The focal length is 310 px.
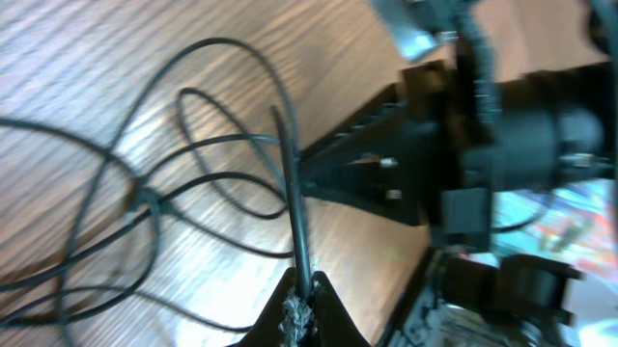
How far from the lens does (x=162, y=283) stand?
0.801 ft

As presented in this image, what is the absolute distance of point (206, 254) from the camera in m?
0.27

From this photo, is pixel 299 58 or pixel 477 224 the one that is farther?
pixel 299 58

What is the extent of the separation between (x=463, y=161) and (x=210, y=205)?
0.21m

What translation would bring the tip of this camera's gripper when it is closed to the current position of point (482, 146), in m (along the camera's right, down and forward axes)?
(0.067, -0.044, 0.024)

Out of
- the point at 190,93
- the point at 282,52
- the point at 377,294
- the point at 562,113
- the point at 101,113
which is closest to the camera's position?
the point at 562,113

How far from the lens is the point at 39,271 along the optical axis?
0.20 metres

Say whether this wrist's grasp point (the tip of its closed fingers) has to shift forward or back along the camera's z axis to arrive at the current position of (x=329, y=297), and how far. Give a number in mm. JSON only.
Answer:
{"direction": "back", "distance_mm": 23}

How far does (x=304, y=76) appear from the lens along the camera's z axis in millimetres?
323

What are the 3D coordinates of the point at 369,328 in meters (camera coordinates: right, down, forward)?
(0.074, 0.191, 0.388)

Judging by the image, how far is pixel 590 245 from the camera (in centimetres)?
89.2

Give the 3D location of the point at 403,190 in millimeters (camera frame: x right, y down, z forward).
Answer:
(48, 8, 161)

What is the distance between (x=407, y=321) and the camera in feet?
1.31

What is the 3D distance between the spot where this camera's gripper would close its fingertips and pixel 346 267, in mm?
281

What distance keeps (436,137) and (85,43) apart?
23.4 centimetres

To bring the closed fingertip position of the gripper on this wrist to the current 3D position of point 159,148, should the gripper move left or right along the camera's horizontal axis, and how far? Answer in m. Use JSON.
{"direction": "left", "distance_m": 0.115}

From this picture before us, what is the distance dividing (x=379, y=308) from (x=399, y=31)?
35.9 centimetres

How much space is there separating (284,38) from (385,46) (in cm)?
15.4

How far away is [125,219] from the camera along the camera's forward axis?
0.23 meters

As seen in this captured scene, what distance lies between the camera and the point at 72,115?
209 millimetres

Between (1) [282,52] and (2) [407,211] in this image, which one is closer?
(2) [407,211]

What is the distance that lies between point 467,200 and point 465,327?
0.34 meters

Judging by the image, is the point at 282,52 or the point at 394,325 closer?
the point at 282,52

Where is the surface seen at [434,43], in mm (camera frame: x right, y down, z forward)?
(50, -53, 127)

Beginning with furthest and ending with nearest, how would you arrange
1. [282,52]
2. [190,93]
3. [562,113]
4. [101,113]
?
1. [282,52]
2. [190,93]
3. [101,113]
4. [562,113]

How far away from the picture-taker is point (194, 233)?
258mm

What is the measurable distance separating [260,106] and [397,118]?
6.74 inches
